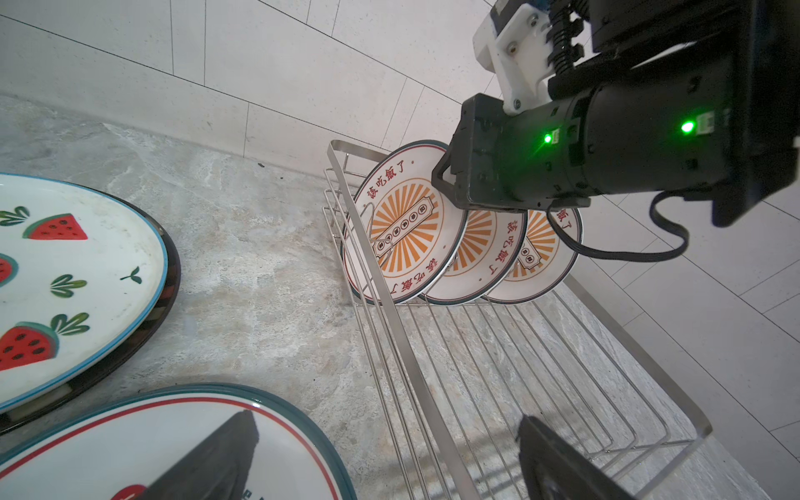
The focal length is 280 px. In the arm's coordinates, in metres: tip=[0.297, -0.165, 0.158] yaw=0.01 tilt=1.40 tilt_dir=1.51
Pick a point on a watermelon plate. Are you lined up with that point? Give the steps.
Watermelon plate: pixel (65, 281)
Where the gripper would land, going straight down: below the picture
Offset right in the picture ~ -0.204 m
Offset up in the picture ~ 0.118 m
Picture right, in the arm's axes = (cos(yaw), sin(yaw)) = (cos(0.01), sin(0.01)) = (1.000, 0.010)
Picture up, in the arm's axes = (-sin(yaw), cos(yaw)) = (-0.010, 1.000)
Move = offset right * picture right + offset up * picture up = -0.204 * (1.000, 0.010) + 0.118 * (-0.010, 1.000) = (-0.205, 0.116) m
New position = tip + move = (0.297, -0.165) + (-0.205, 0.116) = (0.092, -0.049) m
Distance to move = sqrt((-0.205)**2 + 0.116**2) = 0.236 m
Lined up (within 0.02 m)? 0.236 >= 0.02, so no
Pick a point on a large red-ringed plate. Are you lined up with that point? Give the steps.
Large red-ringed plate: pixel (108, 432)
Where the gripper would land, going straight down: below the picture
Offset right in the picture ~ -0.115 m
Offset up in the picture ~ 0.028 m
Picture right, in the arm's axes = (cos(yaw), sin(yaw)) = (cos(0.01), sin(0.01)) = (1.000, 0.010)
Picture up, in the arm's axes = (-sin(yaw), cos(yaw)) = (-0.010, 1.000)
Move = offset right * picture right + offset up * picture up = -0.115 * (1.000, 0.010) + 0.028 * (-0.010, 1.000) = (-0.115, 0.027) m
New position = tip + move = (0.297, -0.165) + (-0.115, 0.027) = (0.182, -0.138) m
Distance to move = sqrt((-0.115)**2 + 0.027**2) = 0.118 m
Lined up (within 0.02 m)? 0.118 >= 0.02, so no
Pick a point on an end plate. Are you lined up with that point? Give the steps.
End plate: pixel (402, 233)
Where the gripper would land, going straight down: below the picture
Offset right in the picture ~ 0.045 m
Offset up in the picture ~ 0.224 m
Picture right, in the arm's axes = (cos(yaw), sin(yaw)) = (cos(0.01), sin(0.01)) = (1.000, 0.010)
Picture up, in the arm's axes = (-sin(yaw), cos(yaw)) = (-0.010, 1.000)
Move = offset right * picture right + offset up * picture up = 0.045 * (1.000, 0.010) + 0.224 * (-0.010, 1.000) = (0.043, 0.224) m
New position = tip + move = (0.297, -0.165) + (0.043, 0.224) = (0.340, 0.059) m
Distance to move = sqrt(0.043**2 + 0.224**2) = 0.228 m
Lined up (within 0.02 m)? 0.228 >= 0.02, so no
